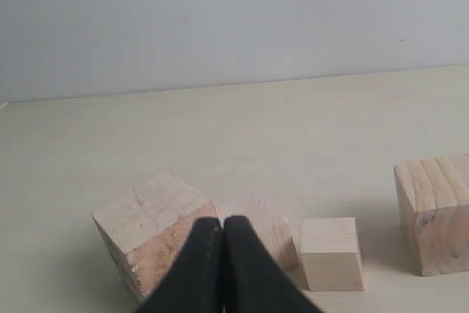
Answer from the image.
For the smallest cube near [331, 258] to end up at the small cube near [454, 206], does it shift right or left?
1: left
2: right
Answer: 2
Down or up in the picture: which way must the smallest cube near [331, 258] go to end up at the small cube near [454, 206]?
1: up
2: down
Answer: 1
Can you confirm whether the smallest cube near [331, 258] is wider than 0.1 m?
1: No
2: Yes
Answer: 1
